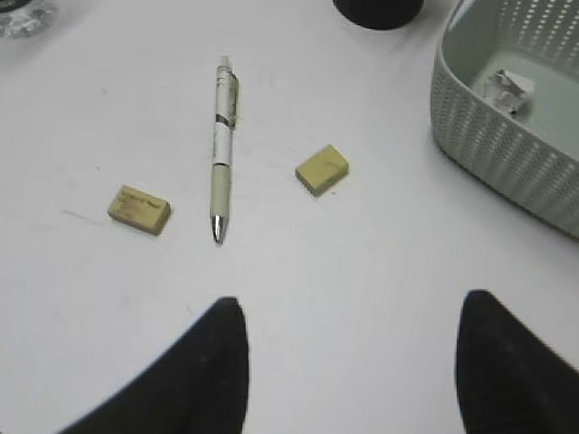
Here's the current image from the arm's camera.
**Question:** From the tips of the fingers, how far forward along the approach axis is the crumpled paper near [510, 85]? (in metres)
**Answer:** 0.316 m

